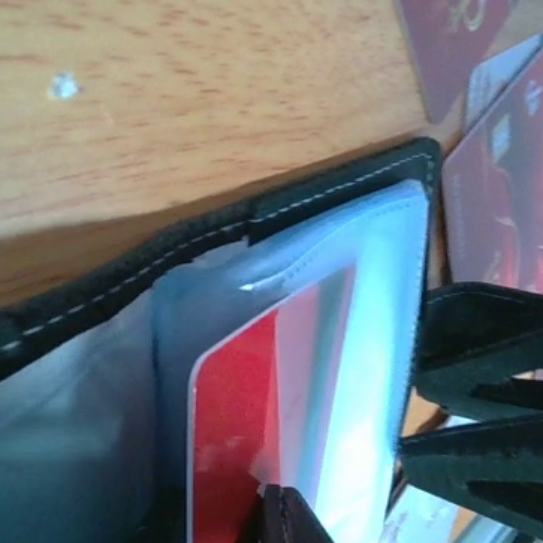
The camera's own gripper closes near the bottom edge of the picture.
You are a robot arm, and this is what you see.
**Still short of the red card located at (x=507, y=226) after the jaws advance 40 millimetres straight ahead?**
yes

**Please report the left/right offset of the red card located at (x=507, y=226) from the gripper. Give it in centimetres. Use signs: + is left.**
-8

